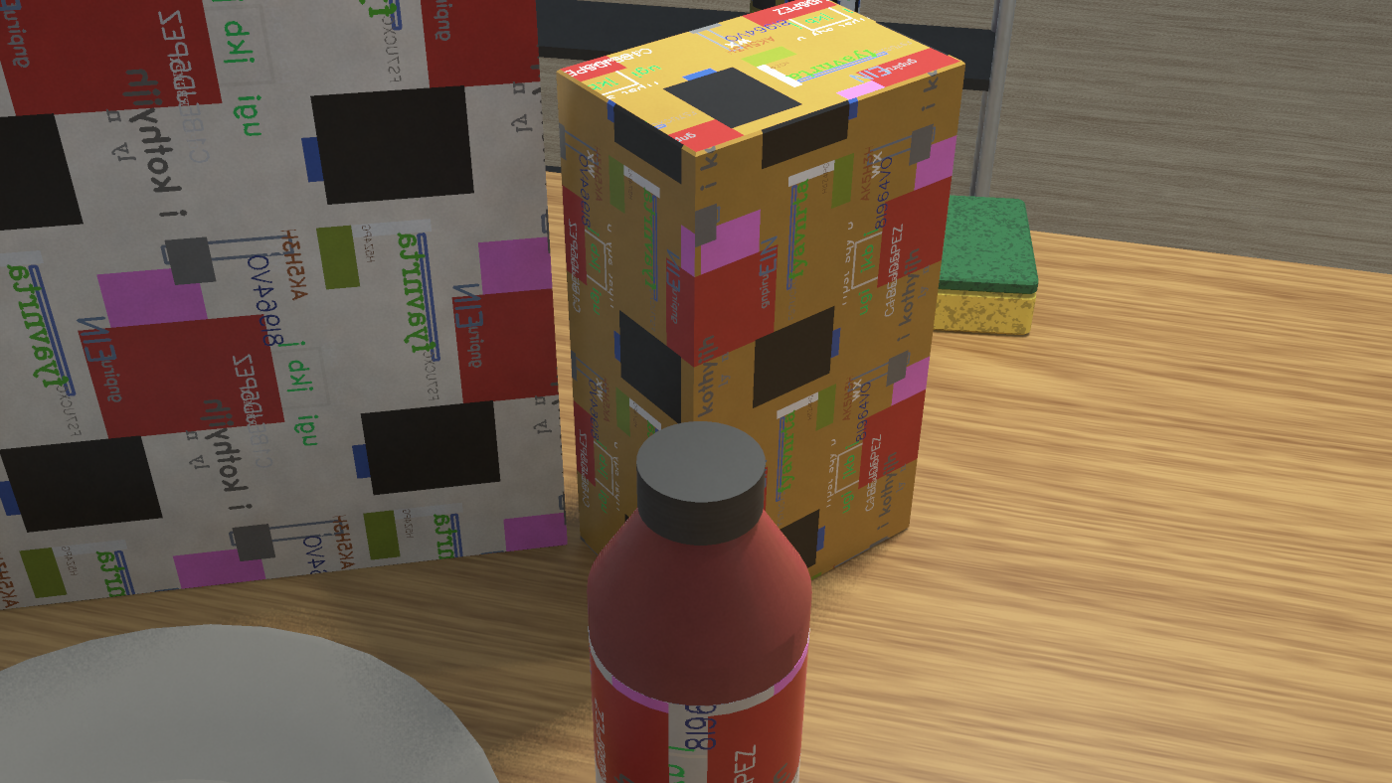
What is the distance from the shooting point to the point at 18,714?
1.402 ft

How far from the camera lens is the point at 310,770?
1.390 ft

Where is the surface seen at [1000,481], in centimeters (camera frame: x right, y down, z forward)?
(11.2, 3.3, 54.3)

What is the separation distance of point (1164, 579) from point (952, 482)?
8.3cm

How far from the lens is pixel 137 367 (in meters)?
0.441

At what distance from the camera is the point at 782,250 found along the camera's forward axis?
40.9 cm

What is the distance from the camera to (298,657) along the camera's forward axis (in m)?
0.442

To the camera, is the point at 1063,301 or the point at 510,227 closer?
the point at 510,227

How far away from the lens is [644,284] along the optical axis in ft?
1.362

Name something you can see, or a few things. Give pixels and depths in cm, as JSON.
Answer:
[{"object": "bottle", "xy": [698, 621], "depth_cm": 34.4}]

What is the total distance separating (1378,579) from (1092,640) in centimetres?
10.7

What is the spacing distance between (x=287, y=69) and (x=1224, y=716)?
1.091ft

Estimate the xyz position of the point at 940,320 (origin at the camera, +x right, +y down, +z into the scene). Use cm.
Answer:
(10.2, -3.0, 61.8)

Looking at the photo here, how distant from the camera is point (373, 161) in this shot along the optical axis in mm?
416

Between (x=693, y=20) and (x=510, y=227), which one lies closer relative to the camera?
(x=510, y=227)

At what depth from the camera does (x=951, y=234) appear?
0.635 meters

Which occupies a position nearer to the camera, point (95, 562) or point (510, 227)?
point (510, 227)

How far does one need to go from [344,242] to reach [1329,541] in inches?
13.71
